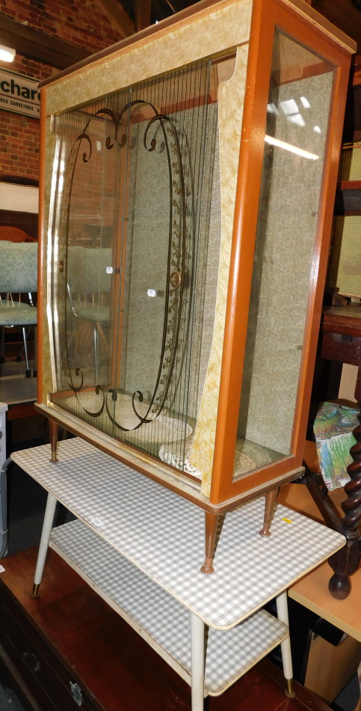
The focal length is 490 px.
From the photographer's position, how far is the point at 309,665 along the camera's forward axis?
1.46m

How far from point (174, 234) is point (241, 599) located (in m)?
0.75

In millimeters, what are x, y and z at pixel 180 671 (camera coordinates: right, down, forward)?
(0, 666, 1033)

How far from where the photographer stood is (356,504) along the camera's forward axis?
114 centimetres

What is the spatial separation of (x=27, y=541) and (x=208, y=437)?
164 centimetres

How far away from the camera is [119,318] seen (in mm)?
1304

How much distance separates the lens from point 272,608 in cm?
164

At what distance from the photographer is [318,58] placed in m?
0.94

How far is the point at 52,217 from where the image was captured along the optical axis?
1368 millimetres

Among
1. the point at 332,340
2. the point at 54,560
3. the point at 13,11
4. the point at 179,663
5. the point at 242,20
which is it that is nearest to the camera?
the point at 242,20

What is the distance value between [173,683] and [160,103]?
54.1 inches

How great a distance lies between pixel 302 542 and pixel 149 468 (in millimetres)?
388

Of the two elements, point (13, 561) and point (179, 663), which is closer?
point (179, 663)

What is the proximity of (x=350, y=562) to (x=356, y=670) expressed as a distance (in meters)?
0.90

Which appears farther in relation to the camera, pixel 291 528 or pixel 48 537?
pixel 48 537

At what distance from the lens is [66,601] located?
1.49 m

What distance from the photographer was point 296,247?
103cm

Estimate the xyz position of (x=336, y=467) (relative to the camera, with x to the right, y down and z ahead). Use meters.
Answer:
(0.48, 0.34, 1.49)

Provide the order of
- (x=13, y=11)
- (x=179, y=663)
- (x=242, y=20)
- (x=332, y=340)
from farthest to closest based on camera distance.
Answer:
(x=13, y=11), (x=332, y=340), (x=179, y=663), (x=242, y=20)

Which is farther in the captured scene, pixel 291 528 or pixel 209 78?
pixel 291 528

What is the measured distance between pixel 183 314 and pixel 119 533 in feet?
1.66

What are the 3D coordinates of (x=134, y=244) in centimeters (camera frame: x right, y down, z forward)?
(-11, -27, 121)

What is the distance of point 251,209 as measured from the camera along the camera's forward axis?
2.79 feet
